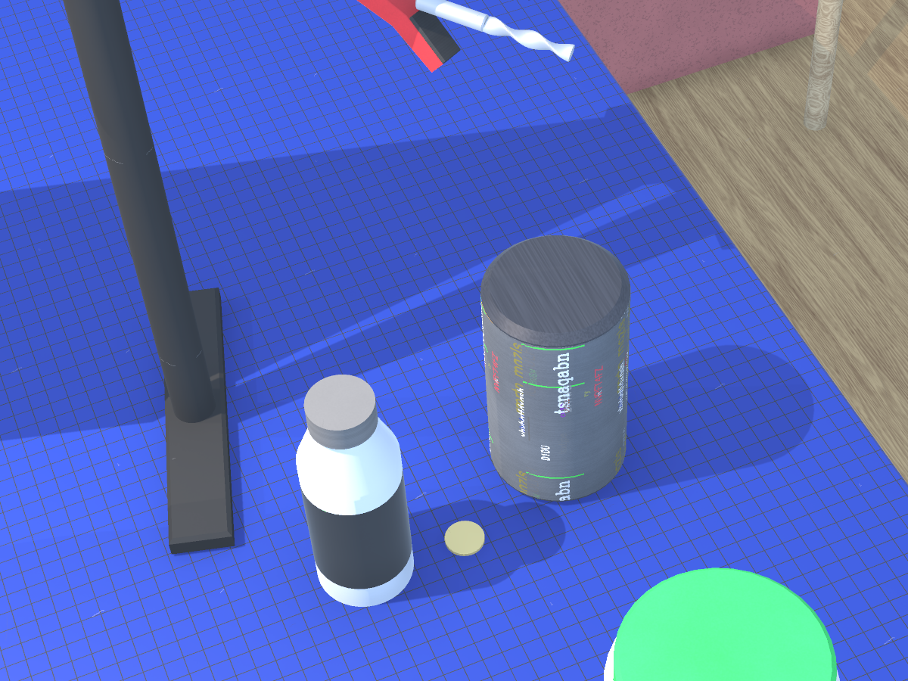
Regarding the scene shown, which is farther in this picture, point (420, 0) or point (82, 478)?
point (82, 478)

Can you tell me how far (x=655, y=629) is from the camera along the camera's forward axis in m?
0.678

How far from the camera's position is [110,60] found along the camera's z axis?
735 mm

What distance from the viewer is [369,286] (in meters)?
0.981

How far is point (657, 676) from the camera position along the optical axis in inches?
26.18

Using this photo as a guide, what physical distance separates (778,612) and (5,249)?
516mm

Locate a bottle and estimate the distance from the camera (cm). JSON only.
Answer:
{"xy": [354, 494], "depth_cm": 78.6}

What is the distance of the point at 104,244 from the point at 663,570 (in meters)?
0.364

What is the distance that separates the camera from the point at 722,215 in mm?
2200

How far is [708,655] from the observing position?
66.9 cm

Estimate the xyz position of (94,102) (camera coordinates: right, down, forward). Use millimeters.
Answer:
(-146, -97, 754)

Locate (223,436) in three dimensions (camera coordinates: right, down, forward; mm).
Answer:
(-113, 47, 905)

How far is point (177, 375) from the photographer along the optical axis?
0.884 m

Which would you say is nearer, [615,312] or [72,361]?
[615,312]

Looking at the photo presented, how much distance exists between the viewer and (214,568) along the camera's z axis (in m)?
0.869

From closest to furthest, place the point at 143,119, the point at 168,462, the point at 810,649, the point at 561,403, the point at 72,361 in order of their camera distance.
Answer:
the point at 810,649
the point at 143,119
the point at 561,403
the point at 168,462
the point at 72,361

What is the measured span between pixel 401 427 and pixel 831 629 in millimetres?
232

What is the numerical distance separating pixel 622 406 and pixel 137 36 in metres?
0.439
